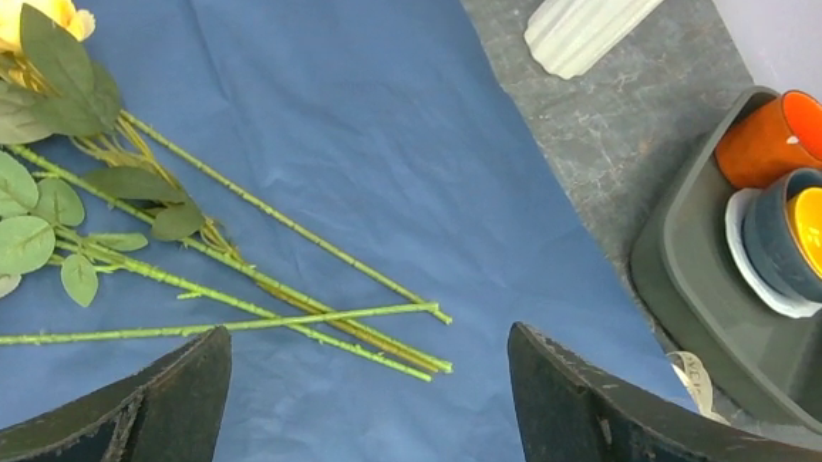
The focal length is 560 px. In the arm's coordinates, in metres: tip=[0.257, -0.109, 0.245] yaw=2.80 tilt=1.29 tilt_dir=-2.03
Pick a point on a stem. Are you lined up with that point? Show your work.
Stem: at (128, 118)
Spot straight below the gripper: (240, 429)
Error right in the image ≈ -0.097 m
Error up in the image ≈ 0.201 m
Image right, in the arm's axes = (cos(yaw), sin(yaw)) = (cos(2.80), sin(2.80)) = (-0.942, 0.335)
Image up, in the arm's axes = (-sin(yaw), cos(yaw)) = (-0.335, -0.942)
Move = error right × image right + error up × image up = -0.097 × (-0.942, 0.335) + 0.201 × (-0.335, -0.942) = (0.024, -0.222) m
Target = tip + move = (0.257, -0.109) + (0.024, -0.222) = (0.281, -0.331) m
Length of the move = √(0.024² + (-0.222)²) = 0.223 m
Lined up (within 0.02 m)? 0.223 ≥ 0.02, so no
